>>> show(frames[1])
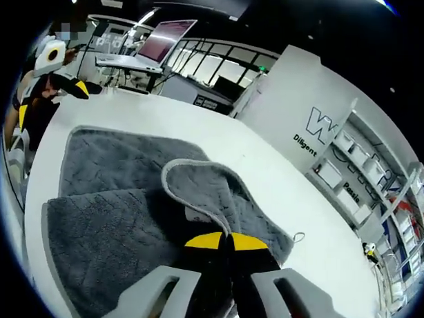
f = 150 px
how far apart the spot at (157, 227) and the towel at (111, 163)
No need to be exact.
The direct distance between the spot at (157, 227) and the towel at (111, 163) works out to 0.13 m.

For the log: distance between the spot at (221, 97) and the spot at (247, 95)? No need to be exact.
Measured in 3D, the distance from the spot at (221, 97) to the spot at (247, 95) is 0.47 m.

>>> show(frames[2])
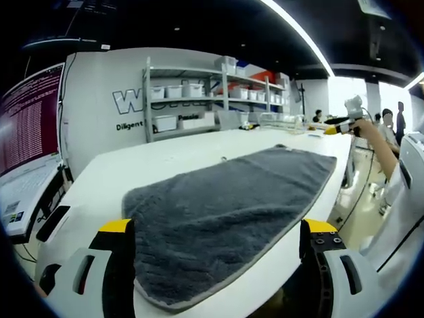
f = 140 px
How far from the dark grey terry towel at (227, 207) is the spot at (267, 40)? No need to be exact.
The spot at (267, 40) and the dark grey terry towel at (227, 207) sit about 3.99 m from each other.

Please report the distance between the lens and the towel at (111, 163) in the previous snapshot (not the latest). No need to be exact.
The range from the camera to the towel at (111, 163) in the previous snapshot (not the latest) is 0.19 m.

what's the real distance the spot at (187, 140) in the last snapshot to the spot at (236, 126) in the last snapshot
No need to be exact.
Measured in 3D, the distance from the spot at (187, 140) in the last snapshot to the spot at (236, 126) in the last snapshot is 1.81 m.

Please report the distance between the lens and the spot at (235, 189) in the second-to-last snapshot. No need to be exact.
Relative to the camera, the spot at (235, 189) in the second-to-last snapshot sits at a depth of 0.28 m.

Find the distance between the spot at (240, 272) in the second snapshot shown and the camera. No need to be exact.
The range from the camera to the spot at (240, 272) in the second snapshot shown is 0.13 m.

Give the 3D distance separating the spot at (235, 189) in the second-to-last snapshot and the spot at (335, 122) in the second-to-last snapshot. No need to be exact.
The distance separating the spot at (235, 189) in the second-to-last snapshot and the spot at (335, 122) in the second-to-last snapshot is roughly 2.67 m.

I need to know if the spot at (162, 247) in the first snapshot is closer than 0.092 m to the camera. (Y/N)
N

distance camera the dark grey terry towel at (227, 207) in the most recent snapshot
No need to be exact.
The dark grey terry towel at (227, 207) in the most recent snapshot is at a depth of 0.25 m.

